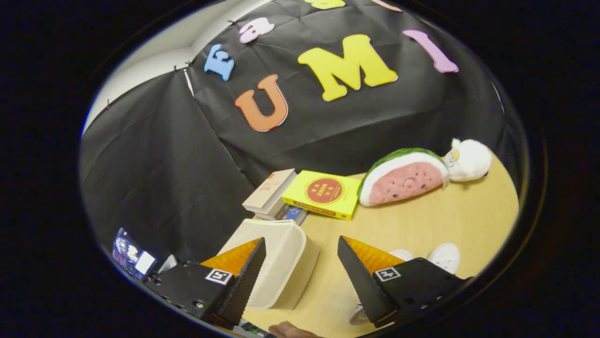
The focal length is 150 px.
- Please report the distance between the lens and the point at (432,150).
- Close to 0.470 m.
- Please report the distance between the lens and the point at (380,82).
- Close to 0.418 m.
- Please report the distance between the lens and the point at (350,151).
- Close to 0.651 m.
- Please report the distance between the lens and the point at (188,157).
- Close to 0.754 m.
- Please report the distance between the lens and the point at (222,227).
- Close to 0.864 m.
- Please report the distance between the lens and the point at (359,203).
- Close to 0.474 m.
